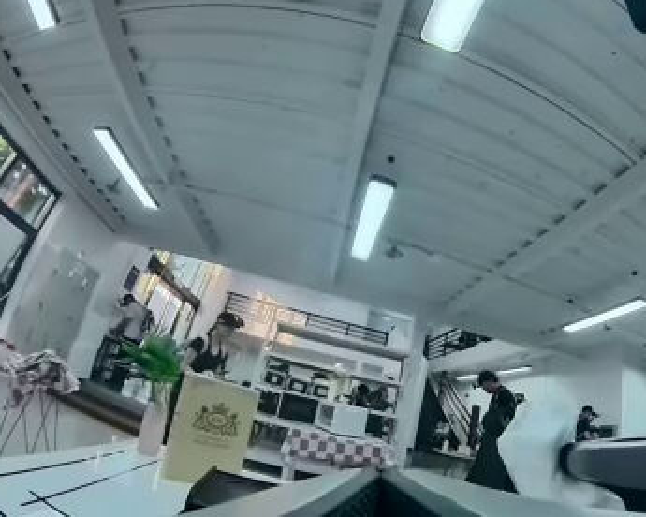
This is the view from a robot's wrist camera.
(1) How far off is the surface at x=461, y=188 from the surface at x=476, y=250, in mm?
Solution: Roughly 948mm
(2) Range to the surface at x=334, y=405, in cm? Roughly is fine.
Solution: Roughly 212cm
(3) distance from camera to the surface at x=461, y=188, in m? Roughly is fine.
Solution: Roughly 2.28m
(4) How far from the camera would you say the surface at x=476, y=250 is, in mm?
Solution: Roughly 2887mm
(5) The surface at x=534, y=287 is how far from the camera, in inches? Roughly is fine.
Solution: Roughly 118in
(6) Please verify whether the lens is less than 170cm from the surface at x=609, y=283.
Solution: Nope
